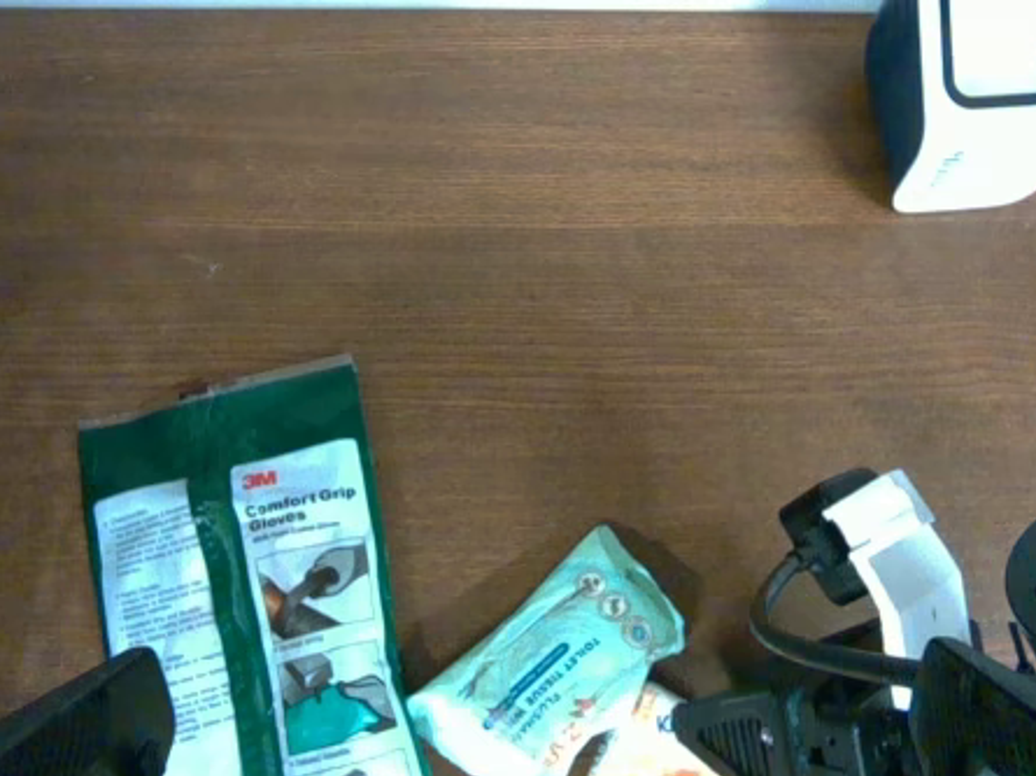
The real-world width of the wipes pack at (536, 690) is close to 61 millimetres.
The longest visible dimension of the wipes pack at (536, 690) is 114 millimetres.
